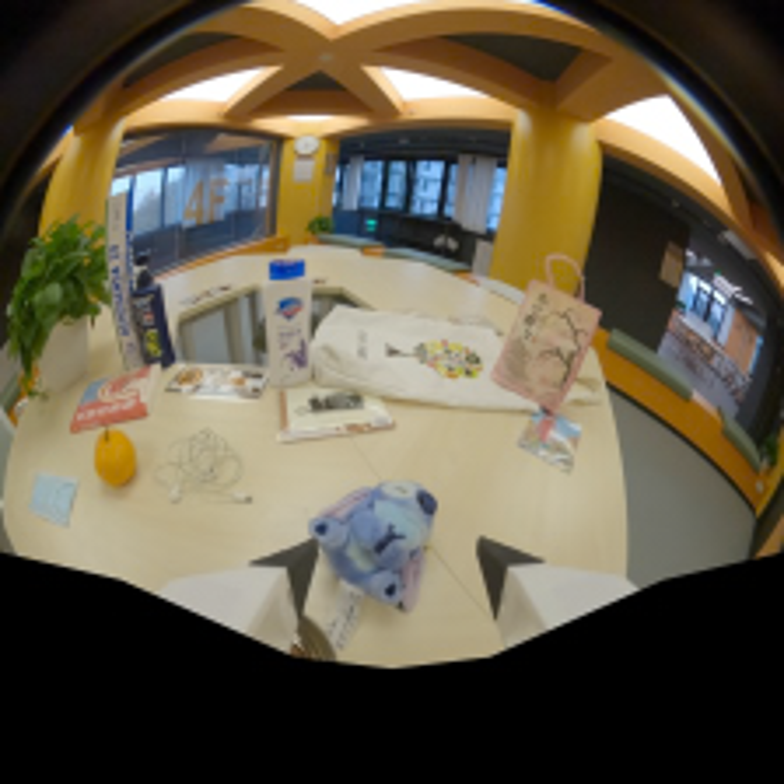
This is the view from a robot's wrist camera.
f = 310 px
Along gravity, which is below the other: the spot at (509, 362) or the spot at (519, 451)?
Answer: The spot at (519, 451)
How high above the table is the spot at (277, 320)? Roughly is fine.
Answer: 12 centimeters
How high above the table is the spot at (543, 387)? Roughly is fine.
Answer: 4 centimeters
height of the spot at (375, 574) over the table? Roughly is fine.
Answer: 5 centimeters
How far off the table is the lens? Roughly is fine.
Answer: 29 centimeters
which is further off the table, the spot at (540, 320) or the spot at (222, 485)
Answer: The spot at (540, 320)
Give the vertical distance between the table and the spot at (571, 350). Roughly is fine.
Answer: 12 centimeters
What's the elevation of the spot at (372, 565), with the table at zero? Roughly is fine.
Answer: 5 centimeters
